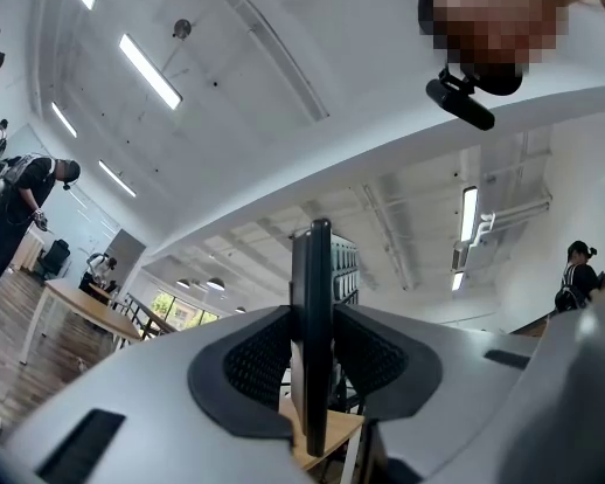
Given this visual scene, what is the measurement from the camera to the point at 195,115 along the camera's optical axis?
7.652ft

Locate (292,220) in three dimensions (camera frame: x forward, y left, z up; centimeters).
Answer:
(425.8, 24.4, 52.2)

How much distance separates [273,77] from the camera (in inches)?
67.50

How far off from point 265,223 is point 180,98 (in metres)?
3.386

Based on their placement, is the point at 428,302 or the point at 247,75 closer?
the point at 247,75

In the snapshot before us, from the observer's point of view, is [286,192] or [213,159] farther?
[213,159]

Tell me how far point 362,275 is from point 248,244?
12.813 feet

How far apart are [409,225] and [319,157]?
2.802m

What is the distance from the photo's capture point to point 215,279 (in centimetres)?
475.2

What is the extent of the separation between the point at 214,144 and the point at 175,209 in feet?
10.121

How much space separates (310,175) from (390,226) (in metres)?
2.668

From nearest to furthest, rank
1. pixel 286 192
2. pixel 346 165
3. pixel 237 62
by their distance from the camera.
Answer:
pixel 346 165, pixel 286 192, pixel 237 62

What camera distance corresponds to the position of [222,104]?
2138 mm

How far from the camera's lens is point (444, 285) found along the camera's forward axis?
4.904 metres

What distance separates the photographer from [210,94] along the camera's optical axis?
6.574 ft

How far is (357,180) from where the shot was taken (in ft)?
3.727

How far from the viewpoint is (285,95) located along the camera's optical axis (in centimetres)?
188.9

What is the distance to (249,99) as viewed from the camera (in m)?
2.030

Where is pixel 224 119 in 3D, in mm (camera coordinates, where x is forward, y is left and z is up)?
(2358, 1295, 1947)

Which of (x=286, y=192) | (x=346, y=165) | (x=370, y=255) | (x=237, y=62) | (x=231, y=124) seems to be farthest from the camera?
(x=370, y=255)

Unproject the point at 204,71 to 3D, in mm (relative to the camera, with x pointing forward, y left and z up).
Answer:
(1701, 1470, 2403)

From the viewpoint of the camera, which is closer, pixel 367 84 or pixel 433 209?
pixel 367 84

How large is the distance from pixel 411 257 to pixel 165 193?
694.7cm
